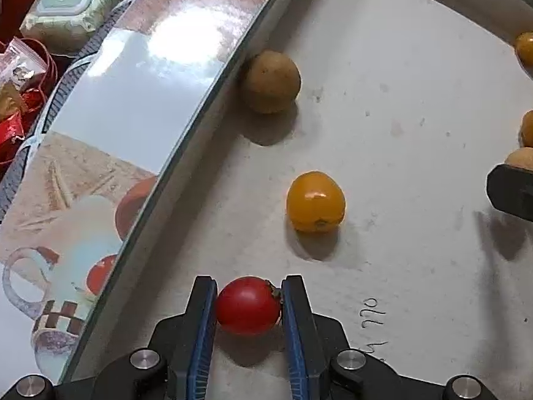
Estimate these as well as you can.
[request] Of the brown fruit at (271, 81) and the red cherry tomato at (247, 306), which has the smaller depth?
[reply] The red cherry tomato.
[request] Can the hand, opened 1.5 in, get around the small orange fruit at (315, 200)? Answer yes or no.
[reply] Yes.
[request] need width of the brown fruit at (271, 81)
In inches, please.
[reply] 0.9 in.
